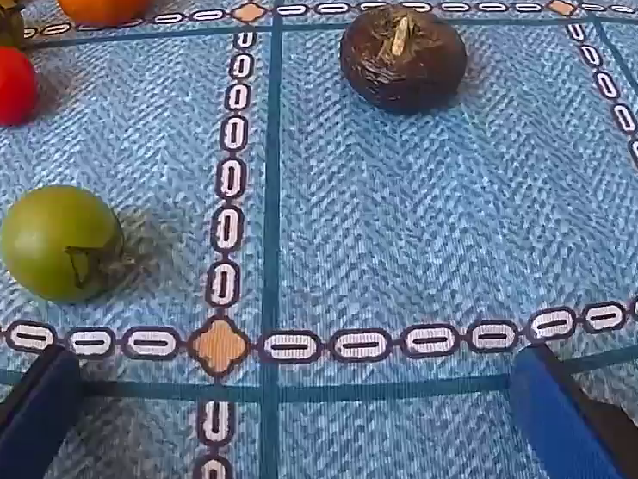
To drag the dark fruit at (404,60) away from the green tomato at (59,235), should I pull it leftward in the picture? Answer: No
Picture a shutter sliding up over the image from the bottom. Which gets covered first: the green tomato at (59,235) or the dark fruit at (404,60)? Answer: The green tomato
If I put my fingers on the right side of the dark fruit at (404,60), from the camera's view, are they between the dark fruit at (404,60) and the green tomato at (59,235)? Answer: No
